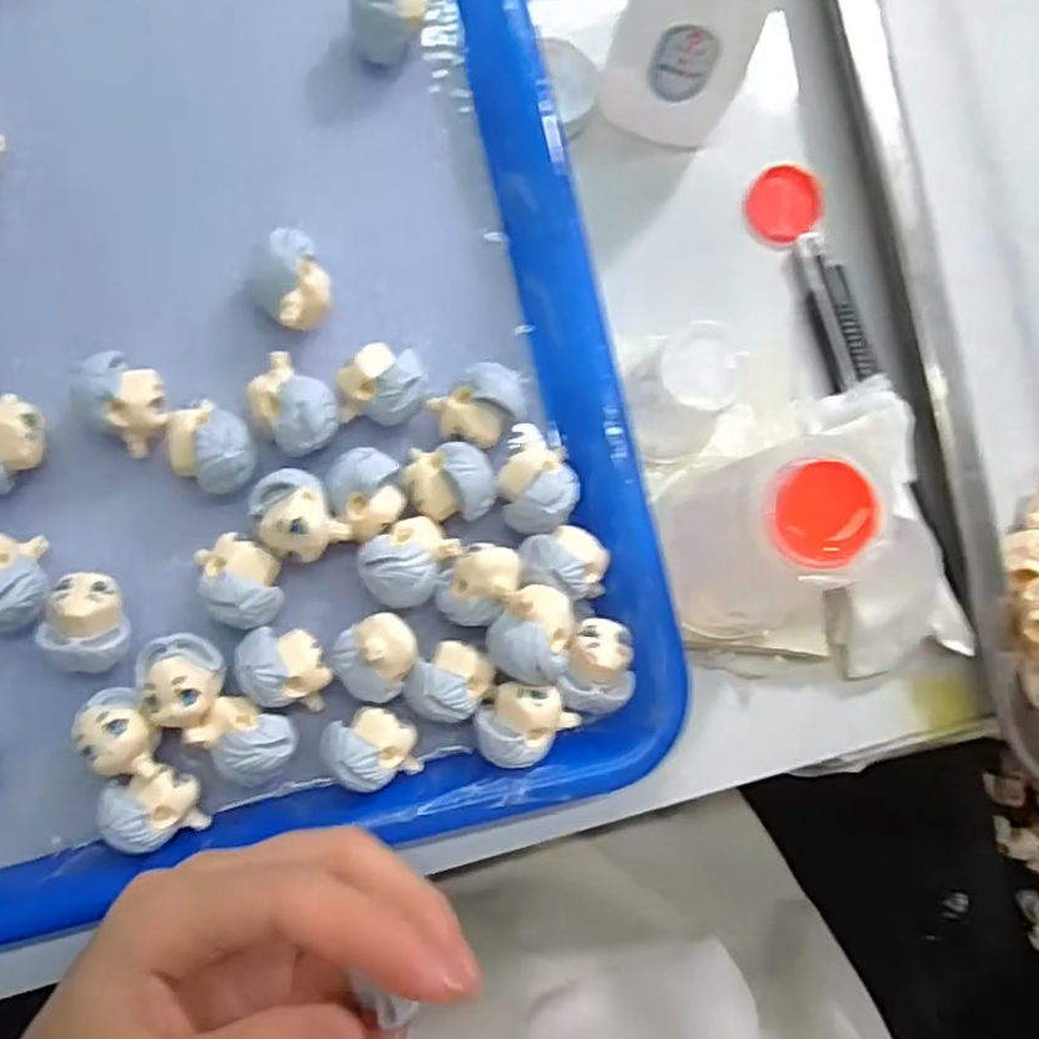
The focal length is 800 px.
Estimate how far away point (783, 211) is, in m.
0.28
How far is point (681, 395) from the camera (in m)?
0.24
